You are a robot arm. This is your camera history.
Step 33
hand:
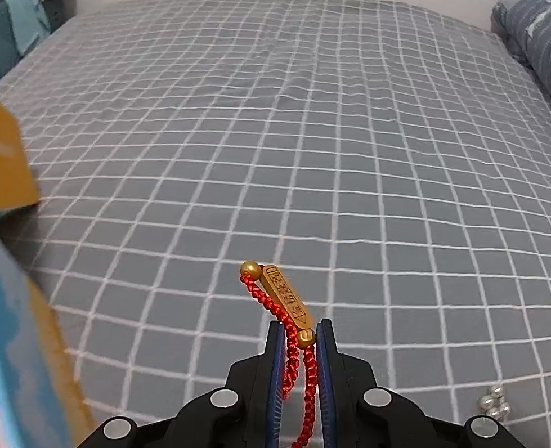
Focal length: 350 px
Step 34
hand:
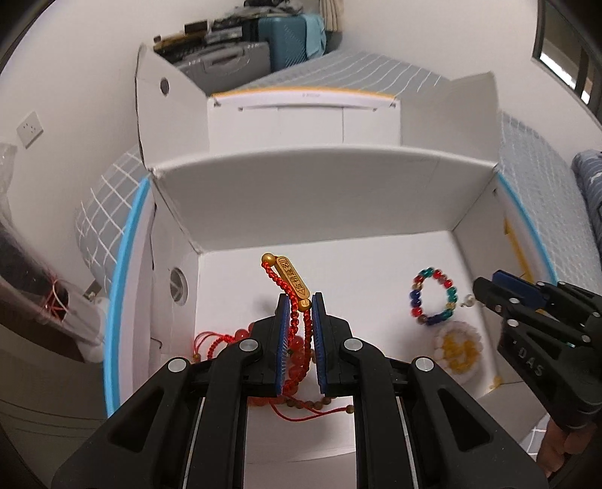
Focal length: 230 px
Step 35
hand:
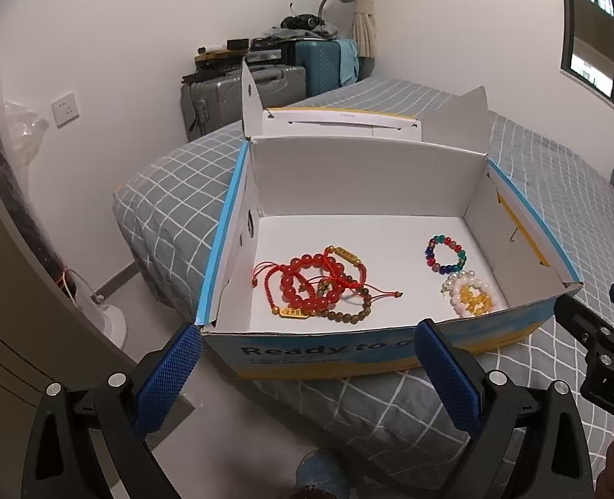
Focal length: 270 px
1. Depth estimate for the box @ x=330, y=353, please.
15.9 cm
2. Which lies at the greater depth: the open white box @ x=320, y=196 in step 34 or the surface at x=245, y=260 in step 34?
the surface at x=245, y=260 in step 34
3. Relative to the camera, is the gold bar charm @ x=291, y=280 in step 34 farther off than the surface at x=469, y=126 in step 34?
no
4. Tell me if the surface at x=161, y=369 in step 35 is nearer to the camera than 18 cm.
yes
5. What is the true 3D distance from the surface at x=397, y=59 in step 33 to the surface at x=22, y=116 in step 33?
79.8 cm
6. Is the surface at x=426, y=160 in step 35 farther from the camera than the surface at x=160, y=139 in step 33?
no
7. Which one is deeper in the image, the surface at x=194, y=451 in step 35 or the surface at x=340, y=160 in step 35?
the surface at x=194, y=451 in step 35
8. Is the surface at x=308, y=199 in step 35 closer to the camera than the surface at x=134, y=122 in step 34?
yes
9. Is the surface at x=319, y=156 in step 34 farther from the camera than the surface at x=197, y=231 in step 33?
no
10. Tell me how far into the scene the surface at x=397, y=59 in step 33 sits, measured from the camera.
67.1 cm
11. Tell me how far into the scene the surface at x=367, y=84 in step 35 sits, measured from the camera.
102.0 cm
